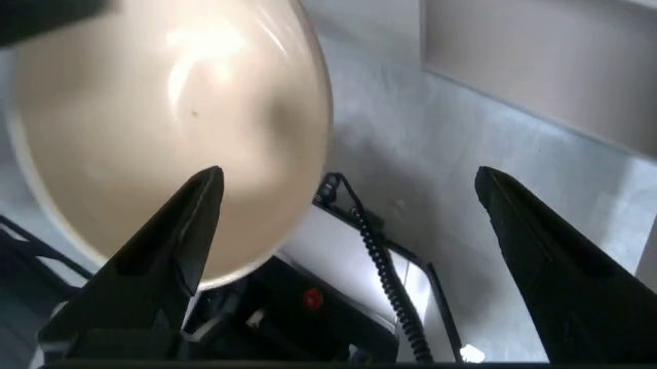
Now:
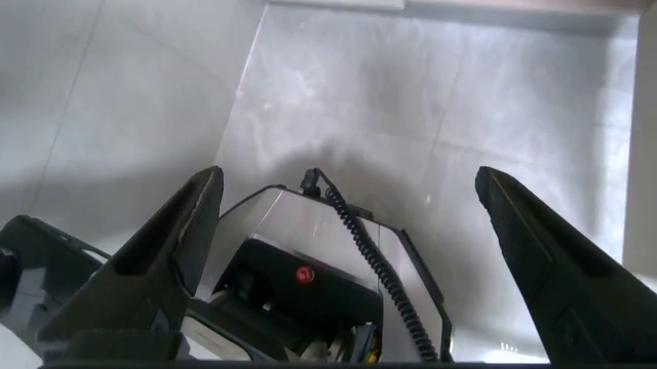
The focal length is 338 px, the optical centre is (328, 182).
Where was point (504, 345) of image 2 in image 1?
out of view
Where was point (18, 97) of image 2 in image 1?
out of view
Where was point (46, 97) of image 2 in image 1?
out of view
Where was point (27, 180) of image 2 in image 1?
out of view
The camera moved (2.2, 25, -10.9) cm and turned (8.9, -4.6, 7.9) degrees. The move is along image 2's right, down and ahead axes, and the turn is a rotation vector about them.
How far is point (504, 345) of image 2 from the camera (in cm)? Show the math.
In image 1: out of view, so can't triangulate
Estimated depth ≈ 65.0 cm
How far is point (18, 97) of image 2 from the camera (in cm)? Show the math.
In image 1: out of view, so can't triangulate
Estimated depth ≈ 54.2 cm
